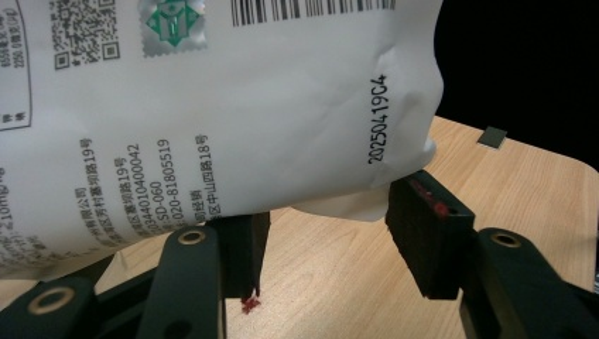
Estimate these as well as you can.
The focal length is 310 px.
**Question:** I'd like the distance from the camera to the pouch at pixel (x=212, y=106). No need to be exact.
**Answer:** 0.06 metres

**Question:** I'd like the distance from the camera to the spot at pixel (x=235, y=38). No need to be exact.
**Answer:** 0.06 metres

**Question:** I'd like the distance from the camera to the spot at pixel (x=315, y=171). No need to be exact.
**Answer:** 0.06 metres

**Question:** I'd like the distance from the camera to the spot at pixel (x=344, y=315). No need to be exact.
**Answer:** 0.17 metres

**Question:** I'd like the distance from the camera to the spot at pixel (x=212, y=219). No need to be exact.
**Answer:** 0.07 metres

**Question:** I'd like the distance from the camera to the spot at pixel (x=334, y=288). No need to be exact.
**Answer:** 0.18 metres

